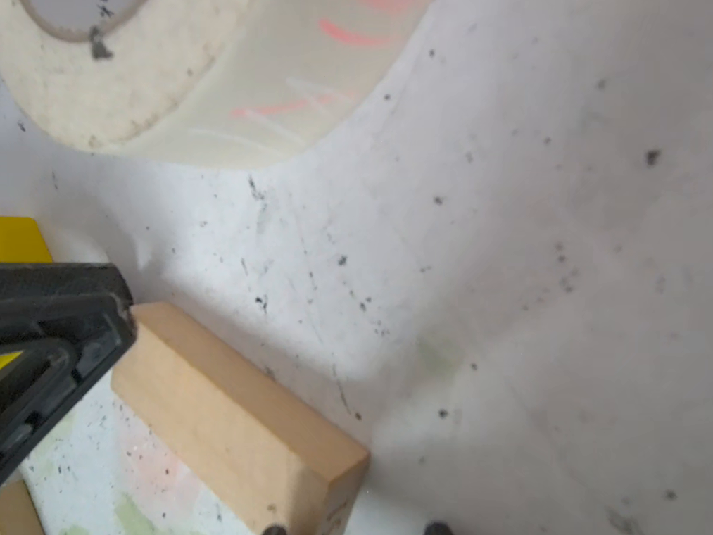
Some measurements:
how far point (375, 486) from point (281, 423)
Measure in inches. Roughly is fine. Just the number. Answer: 1
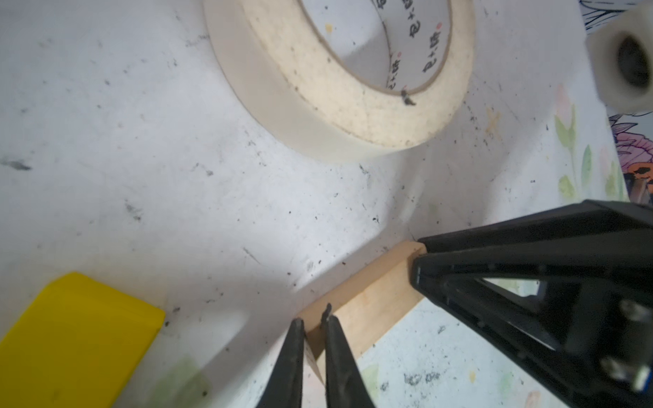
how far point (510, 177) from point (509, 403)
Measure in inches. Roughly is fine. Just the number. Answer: 7
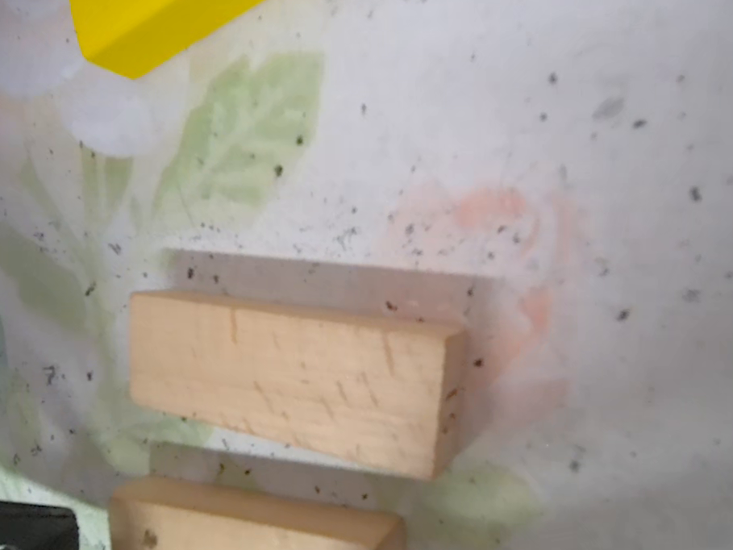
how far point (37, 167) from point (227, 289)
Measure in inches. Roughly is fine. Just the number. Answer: 3
